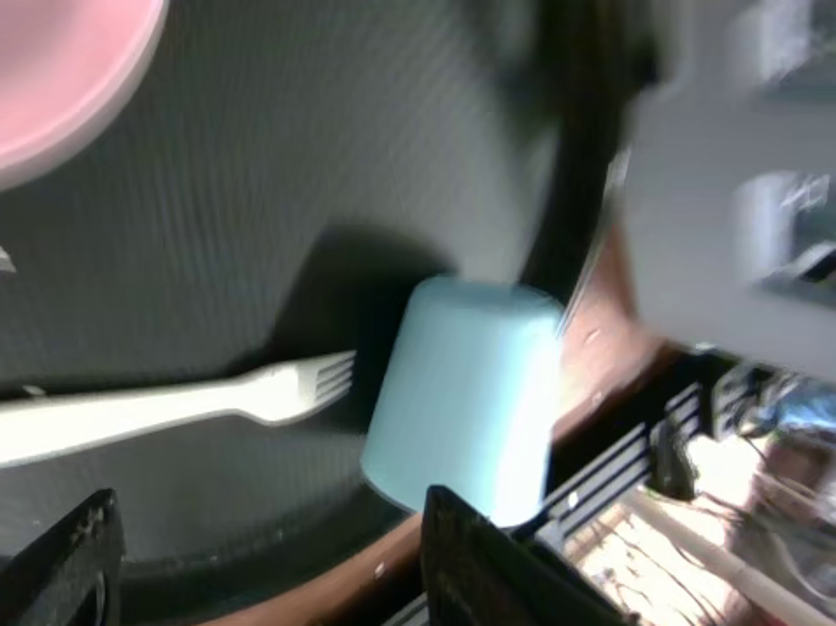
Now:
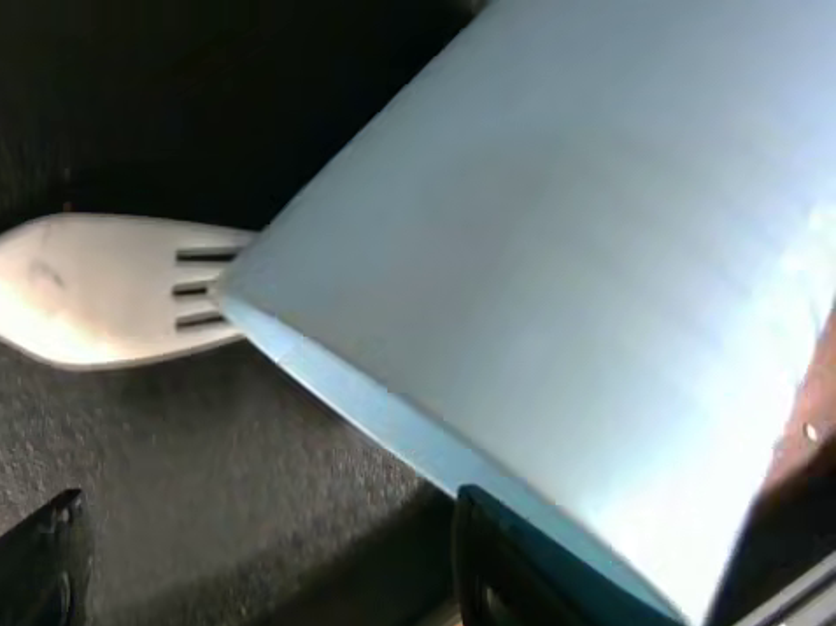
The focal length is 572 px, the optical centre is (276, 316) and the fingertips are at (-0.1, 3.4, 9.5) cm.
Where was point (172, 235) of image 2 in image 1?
[316, 365]
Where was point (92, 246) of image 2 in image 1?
[284, 374]
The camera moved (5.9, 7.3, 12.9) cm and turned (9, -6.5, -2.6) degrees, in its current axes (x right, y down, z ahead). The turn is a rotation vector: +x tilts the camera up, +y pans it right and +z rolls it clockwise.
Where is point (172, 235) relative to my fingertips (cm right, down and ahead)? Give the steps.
Match in image 1: (316, 365)
Lens distortion: small
Corrected for the turn = (316, 365) rotated by (-9, 6.5, 2.6) degrees = (380, 462)
Disparity in y = 462 - 235 = 227 px
Pixels from centre = 462 - 316 = 146 px
Depth = (focal length * move down - pixels from centre * move ahead) / disparity = (572 * 7.3 - 146 * 12.9) / 227 = (4175.6 - 1883.4) / 227 = 2292.2 / 227 = 10.1 cm
Right of the camera = (x - centre x) * depth / focal length = (172 - 276) * 10.1 / 572 = -1.8 cm
Down from the camera = (y - centre y) * depth / focal length = (235 - 316) * 10.1 / 572 = -1.4 cm
Offset = (right, down, depth) - fingertips = (-1.8, -1.4, 10.1) - (-0.1, 3.4, 9.5) = (-1.7, -4.8, 0.6) cm
Is that point where the fingertips would close? no
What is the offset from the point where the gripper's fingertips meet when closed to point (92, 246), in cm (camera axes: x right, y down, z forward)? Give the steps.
Match in image 1: (284, 374)
Lens distortion: small
Corrected for the turn = (284, 374) rotated by (-9, 6.5, 2.6) degrees = (346, 470)
Disparity in x = 346 - 92 = 254 px
Pixels from centre = 346 - 276 = 70 px
Depth = (focal length * move right - pixels from centre * move ahead) / disparity = (572 * 5.9 - 70 * 12.9) / 254 = (3374.8 - 903) / 254 = 2471.8 / 254 = 9.7 cm
Right of the camera = (x - centre x) * depth / focal length = (92 - 276) * 9.7 / 572 = -3.1 cm
Down from the camera = (y - centre y) * depth / focal length = (246 - 316) * 9.7 / 572 = -1.2 cm
Offset = (right, down, depth) - fingertips = (-3.1, -1.2, 9.7) - (-0.1, 3.4, 9.5) = (-3.0, -4.6, 0.2) cm
Is that point where the fingertips would close? no
